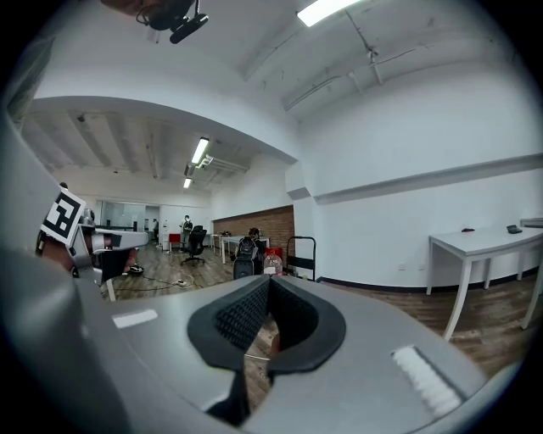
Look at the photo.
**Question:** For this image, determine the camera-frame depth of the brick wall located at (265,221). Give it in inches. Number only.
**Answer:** 255.2

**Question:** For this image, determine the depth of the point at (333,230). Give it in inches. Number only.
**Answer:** 151.3

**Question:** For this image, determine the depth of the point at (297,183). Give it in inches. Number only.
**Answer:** 171.9

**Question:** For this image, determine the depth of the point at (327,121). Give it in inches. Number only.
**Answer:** 142.8

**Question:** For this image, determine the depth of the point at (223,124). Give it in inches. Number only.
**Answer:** 98.1

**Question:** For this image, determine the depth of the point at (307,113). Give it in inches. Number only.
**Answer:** 156.6

